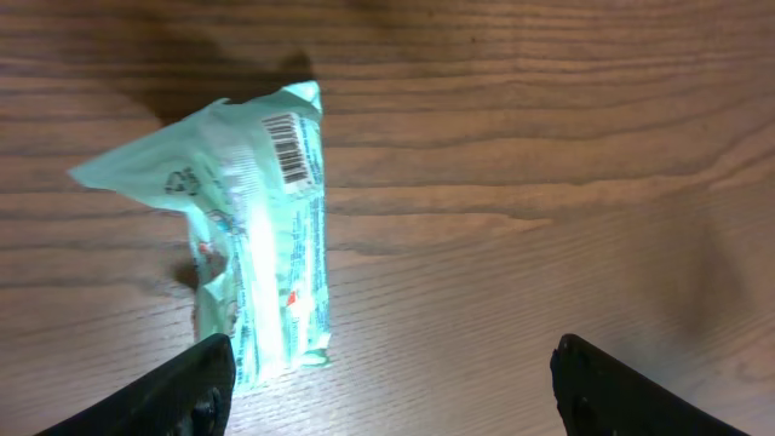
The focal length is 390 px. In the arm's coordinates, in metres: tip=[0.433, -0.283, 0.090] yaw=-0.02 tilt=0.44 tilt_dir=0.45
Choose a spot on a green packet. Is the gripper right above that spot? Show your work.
Green packet: pixel (227, 168)
Going straight down, the gripper lands at: (326, 269)
Offset right in the image ≈ -0.032 m
Offset up in the image ≈ 0.040 m
Image right, in the arm's axes = (cos(yaw), sin(yaw)) = (cos(-0.02), sin(-0.02)) = (1.000, -0.020)
Image up, in the arm's axes = (-sin(yaw), cos(yaw)) = (0.020, 1.000)
Move = offset right × image right + offset up × image up = -0.032 × (1.000, -0.020) + 0.040 × (0.020, 1.000) = (-0.031, 0.041) m
New position = tip + move = (0.433, -0.283) + (-0.031, 0.041) = (0.402, -0.242) m
Distance to move = √((-0.031)² + 0.041²) = 0.051 m
Lined up (within 0.02 m)? 0.051 ≥ 0.02, so no
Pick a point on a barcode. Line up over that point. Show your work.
Barcode: pixel (281, 125)
Going straight down, the gripper lands at: (326, 269)
Offset right in the image ≈ -0.013 m
Offset up in the image ≈ 0.053 m
Image right, in the arm's axes = (cos(yaw), sin(yaw)) = (cos(-0.02), sin(-0.02)) = (1.000, -0.020)
Image up, in the arm's axes = (-sin(yaw), cos(yaw)) = (0.020, 1.000)
Move = offset right × image right + offset up × image up = -0.013 × (1.000, -0.020) + 0.053 × (0.020, 1.000) = (-0.012, 0.053) m
New position = tip + move = (0.433, -0.283) + (-0.012, 0.053) = (0.421, -0.230) m
Distance to move = √((-0.012)² + 0.053²) = 0.054 m
Lined up before moving (within 0.02 m)? 0.054 ≥ 0.02, so no
